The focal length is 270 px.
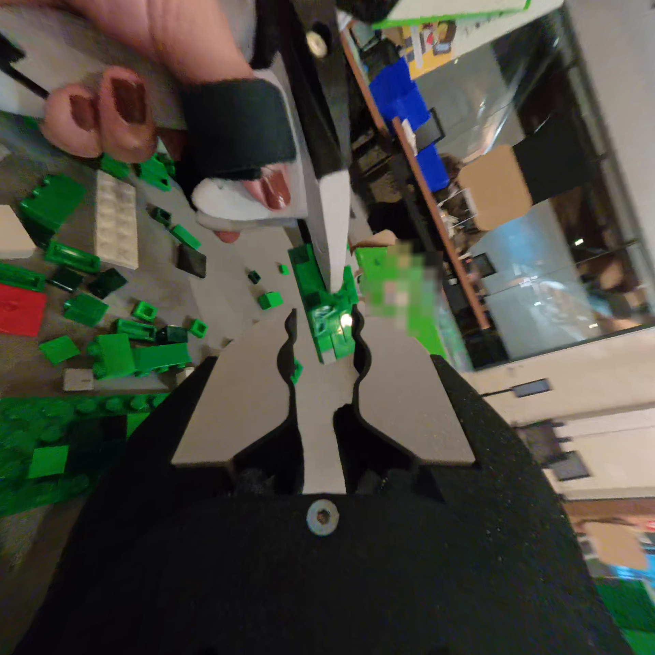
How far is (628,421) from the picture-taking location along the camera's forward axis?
129.37 inches

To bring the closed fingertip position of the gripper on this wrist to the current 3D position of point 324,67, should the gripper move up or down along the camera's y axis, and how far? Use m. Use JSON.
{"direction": "up", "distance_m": 0.074}

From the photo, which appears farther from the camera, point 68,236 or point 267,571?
point 68,236

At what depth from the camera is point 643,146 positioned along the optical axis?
253.5 cm

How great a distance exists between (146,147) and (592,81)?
4119mm

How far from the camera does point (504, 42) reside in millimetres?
2864

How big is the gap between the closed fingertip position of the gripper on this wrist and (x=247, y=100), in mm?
88

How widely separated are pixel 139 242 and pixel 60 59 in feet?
0.226

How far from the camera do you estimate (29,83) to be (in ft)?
0.278

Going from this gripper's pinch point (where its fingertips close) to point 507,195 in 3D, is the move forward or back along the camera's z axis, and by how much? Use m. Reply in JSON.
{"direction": "forward", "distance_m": 1.186}

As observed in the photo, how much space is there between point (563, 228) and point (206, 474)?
412.8 cm

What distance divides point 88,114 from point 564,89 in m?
4.339

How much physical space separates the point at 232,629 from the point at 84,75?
14.5 centimetres

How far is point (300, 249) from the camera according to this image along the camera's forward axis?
13.7cm

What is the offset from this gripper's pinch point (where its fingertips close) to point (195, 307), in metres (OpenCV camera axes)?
(-0.073, -0.002, 0.010)

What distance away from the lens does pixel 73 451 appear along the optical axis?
3.51 inches

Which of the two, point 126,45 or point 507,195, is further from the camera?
point 507,195

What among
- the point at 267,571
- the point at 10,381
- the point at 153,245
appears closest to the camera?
the point at 267,571

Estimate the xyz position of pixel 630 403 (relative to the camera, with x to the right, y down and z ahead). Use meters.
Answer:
(3.583, 0.894, 3.253)

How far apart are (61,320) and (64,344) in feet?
0.038

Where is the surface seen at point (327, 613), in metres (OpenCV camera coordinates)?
(0.000, 0.041, 0.040)

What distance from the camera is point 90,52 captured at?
0.084 meters

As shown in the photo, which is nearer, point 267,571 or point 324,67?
point 267,571

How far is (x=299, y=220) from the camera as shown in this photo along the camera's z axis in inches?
5.39

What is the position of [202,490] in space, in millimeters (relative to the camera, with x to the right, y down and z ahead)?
(-26, 34, 57)

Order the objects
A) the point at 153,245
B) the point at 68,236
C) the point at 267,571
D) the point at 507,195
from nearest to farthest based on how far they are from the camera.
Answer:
the point at 267,571 < the point at 68,236 < the point at 153,245 < the point at 507,195

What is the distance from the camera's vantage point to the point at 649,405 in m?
3.174
